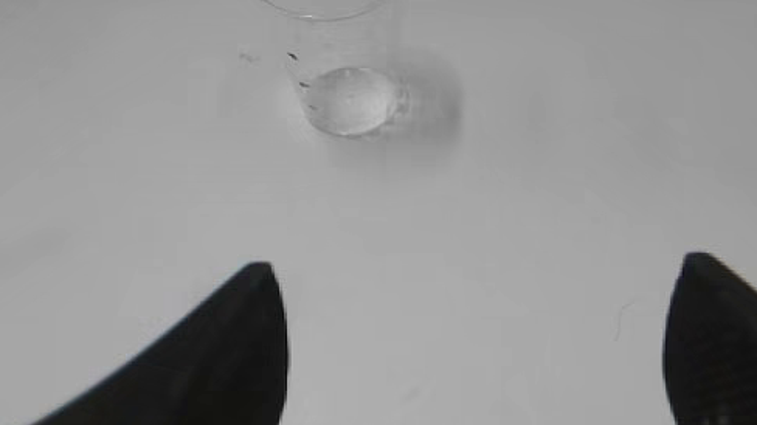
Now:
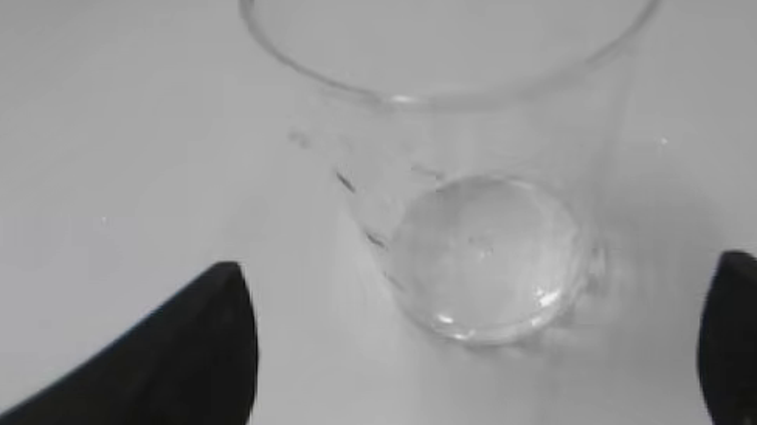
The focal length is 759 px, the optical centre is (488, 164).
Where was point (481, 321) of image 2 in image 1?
[352, 123]
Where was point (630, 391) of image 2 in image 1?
[419, 146]
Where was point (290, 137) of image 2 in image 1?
[239, 56]
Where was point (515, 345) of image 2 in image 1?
[368, 134]
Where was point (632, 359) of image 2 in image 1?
[419, 134]
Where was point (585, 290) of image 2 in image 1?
[397, 110]
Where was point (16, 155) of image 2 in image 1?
[85, 76]
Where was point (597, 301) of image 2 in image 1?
[404, 114]
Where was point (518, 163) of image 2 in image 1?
[360, 41]
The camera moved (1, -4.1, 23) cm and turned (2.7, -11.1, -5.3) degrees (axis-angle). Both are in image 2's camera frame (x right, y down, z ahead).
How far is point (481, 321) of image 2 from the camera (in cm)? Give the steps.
Same point in image 1: (352, 123)
Lens distortion: small
With the camera's turn undone = (352, 123) rotated by (-2.7, 11.1, 5.3) degrees = (503, 154)
Disparity in y = 154 − 321 = -167 px
Pixels from centre = 154 − 164 = -10 px
Depth = (focal length × move down − pixels from centre × move ahead) ÷ disparity = (759 × (-4.1) − (-10) × 23) ÷ (-167) = (-3111.9 − (-230)) ÷ (-167) = -2881.9 ÷ (-167) = 17.3 cm
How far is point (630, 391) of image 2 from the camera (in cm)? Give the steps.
Same point in image 1: (419, 146)
Lens distortion: small
With the camera's turn undone = (419, 146) rotated by (-2.7, 11.1, 5.3) degrees = (567, 182)
Disparity in y = 182 − 391 = -209 px
Pixels from centre = 182 − 164 = 18 px
Depth = (focal length × move down − pixels from centre × move ahead) ÷ disparity = (759 × (-4.1) − 18 × 23) ÷ (-209) = (-3111.9 − 414) ÷ (-209) = -3525.9 ÷ (-209) = 16.9 cm
